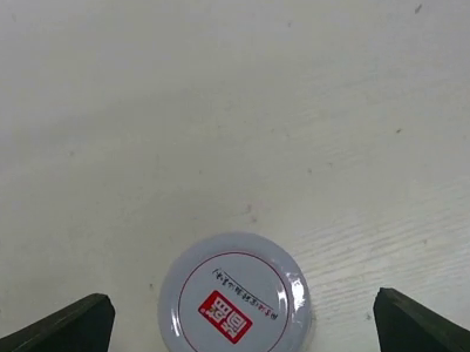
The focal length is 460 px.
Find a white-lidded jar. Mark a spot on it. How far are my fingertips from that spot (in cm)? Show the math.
Where the fingertips would meet: pixel (241, 302), depth ≈ 14.9 cm
White-lidded jar: pixel (233, 308), depth ≈ 18.2 cm
Forward = object depth - fingertip depth = 18.2 - 14.9 = 3.3 cm
Right of the fingertips ≈ -0.4 cm
Down from the fingertips ≈ 0.7 cm
Distance = √(forward² + right² + down²) = √(3.3² + (-0.4)² + 0.7²) = 3.4 cm
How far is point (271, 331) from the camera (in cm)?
17.8
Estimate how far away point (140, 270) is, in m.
0.292
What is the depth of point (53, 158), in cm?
31.9
